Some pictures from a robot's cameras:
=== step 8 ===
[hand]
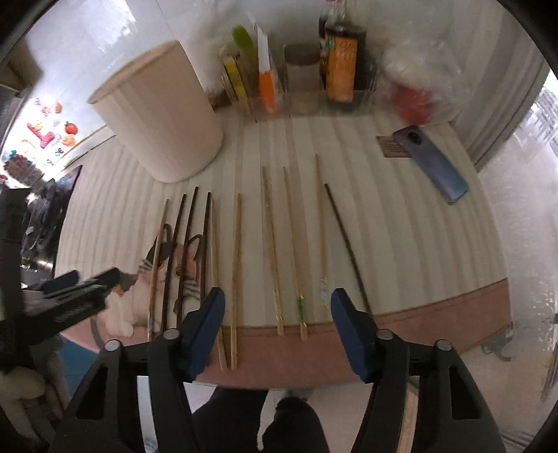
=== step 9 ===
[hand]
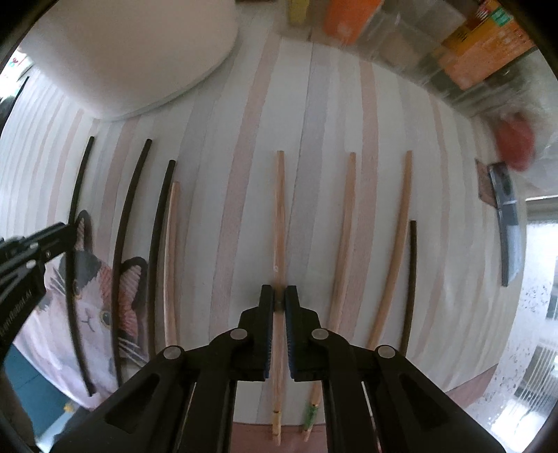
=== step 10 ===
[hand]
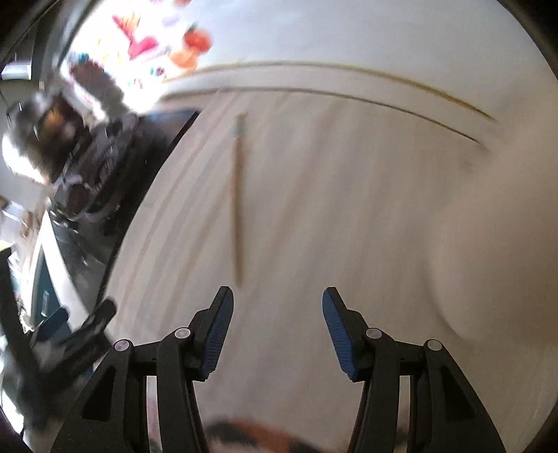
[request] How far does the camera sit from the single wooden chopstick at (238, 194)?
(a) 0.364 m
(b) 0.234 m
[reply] (b) 0.234 m
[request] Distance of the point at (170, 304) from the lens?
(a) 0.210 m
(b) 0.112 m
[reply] (a) 0.210 m
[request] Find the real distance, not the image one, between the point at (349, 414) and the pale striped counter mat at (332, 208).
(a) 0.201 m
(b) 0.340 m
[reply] (a) 0.201 m
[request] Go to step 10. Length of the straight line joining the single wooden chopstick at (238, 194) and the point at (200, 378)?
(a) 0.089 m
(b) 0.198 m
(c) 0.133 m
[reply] (b) 0.198 m
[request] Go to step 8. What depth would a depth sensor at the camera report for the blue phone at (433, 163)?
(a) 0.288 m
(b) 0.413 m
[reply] (a) 0.288 m
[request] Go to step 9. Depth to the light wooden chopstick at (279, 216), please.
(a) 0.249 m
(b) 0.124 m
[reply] (b) 0.124 m
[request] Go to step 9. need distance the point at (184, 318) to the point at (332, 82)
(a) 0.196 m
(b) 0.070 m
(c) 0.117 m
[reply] (a) 0.196 m
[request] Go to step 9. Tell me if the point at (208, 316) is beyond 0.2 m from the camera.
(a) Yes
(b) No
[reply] (b) No
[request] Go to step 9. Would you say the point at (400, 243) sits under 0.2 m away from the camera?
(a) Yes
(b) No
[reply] (a) Yes
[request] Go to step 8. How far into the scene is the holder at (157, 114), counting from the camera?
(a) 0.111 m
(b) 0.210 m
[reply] (b) 0.210 m
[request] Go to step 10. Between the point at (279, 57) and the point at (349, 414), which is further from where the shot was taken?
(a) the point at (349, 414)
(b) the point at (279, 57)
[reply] (b) the point at (279, 57)
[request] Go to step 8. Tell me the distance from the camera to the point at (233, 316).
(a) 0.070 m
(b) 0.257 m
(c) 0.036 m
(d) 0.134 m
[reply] (b) 0.257 m
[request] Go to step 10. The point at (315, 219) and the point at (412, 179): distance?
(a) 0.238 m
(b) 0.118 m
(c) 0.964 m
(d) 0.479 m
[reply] (b) 0.118 m
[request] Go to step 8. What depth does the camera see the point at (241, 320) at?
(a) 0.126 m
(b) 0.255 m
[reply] (b) 0.255 m
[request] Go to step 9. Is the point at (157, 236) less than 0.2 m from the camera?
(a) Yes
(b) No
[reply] (a) Yes
